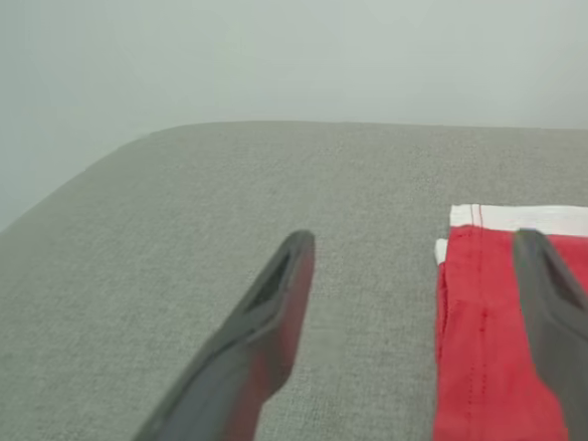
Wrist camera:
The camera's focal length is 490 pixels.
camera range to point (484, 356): 19.3 centimetres
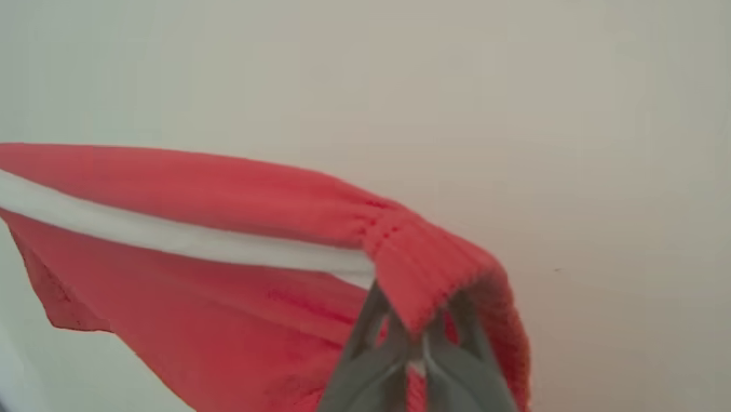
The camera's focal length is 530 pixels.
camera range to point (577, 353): 28.0 centimetres
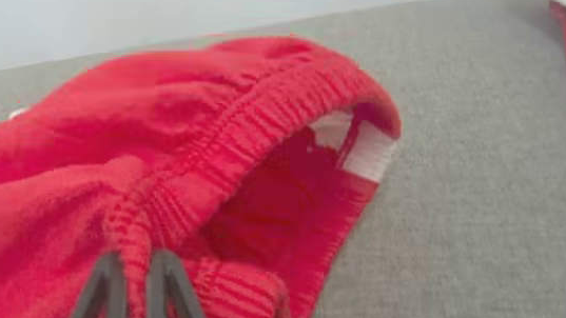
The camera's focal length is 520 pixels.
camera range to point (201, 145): 13.1 centimetres
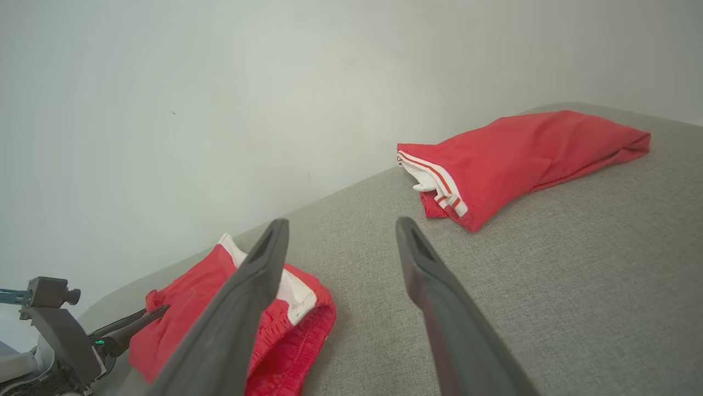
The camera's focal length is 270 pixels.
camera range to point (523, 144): 26.6 centimetres
